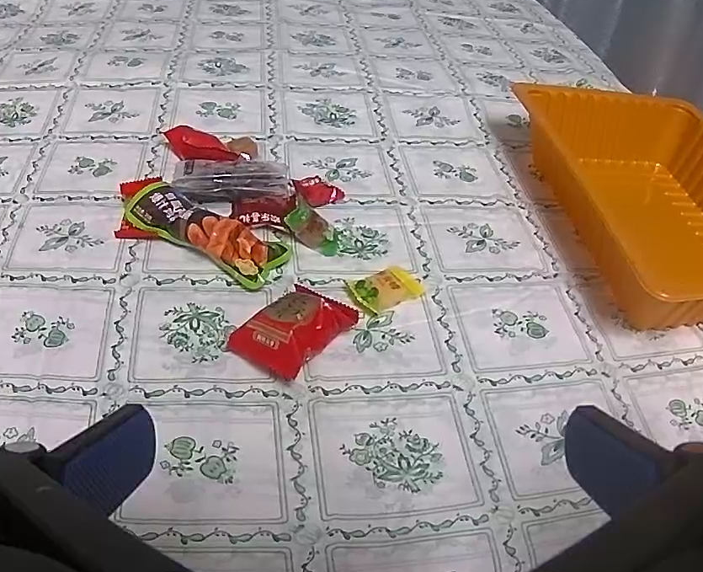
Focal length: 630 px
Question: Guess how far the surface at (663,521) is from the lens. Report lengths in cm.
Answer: 7.4 cm

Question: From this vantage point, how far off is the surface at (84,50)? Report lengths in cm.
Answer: 61.5 cm

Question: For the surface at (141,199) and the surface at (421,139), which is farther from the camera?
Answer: the surface at (421,139)

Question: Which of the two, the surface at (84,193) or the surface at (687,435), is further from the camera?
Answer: the surface at (84,193)

